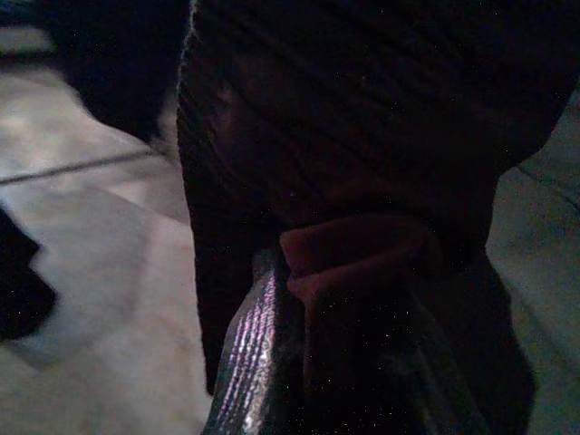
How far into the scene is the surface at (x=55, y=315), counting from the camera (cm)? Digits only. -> 78.6
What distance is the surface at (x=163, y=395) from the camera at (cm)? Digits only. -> 66.0
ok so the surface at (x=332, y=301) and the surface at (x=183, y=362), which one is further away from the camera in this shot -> surface at (x=183, y=362)
